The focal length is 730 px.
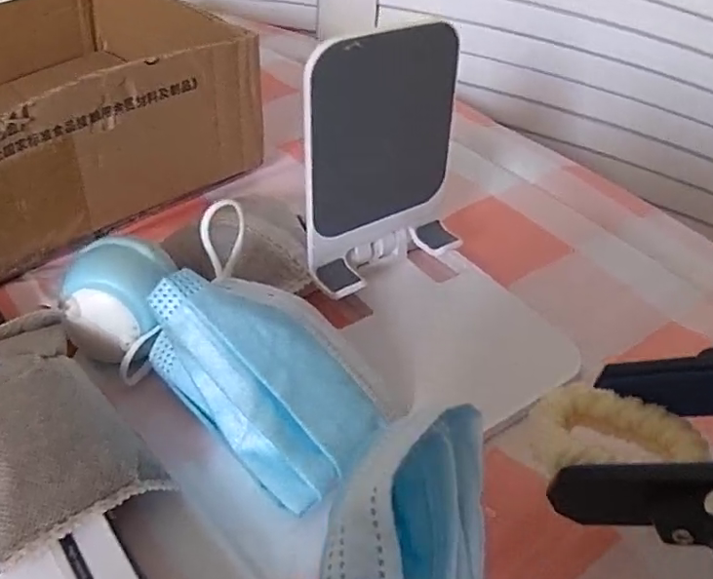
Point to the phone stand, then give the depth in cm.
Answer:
[384, 149], 26.8 cm

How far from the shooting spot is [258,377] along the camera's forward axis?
219 millimetres

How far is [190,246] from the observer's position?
1.017ft

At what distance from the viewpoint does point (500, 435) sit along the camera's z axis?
0.246 m

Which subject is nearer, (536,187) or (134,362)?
(134,362)

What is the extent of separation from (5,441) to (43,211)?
14.2 centimetres

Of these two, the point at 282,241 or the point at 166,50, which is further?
the point at 166,50

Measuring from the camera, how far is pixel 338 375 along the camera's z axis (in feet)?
0.758

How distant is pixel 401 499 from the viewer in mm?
142

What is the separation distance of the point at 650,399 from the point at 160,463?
152 mm

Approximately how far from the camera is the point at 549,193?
375 millimetres

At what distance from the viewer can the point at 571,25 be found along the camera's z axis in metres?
0.474

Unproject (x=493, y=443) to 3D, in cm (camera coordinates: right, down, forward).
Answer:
(4.7, 5.3, 24.3)

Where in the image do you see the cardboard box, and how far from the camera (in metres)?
[22, 149], 0.285 metres

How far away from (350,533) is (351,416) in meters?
0.092

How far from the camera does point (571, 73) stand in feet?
1.618

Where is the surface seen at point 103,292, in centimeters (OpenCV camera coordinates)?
(-8.9, -0.1, 24.6)

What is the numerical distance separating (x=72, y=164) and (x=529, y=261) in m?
0.209
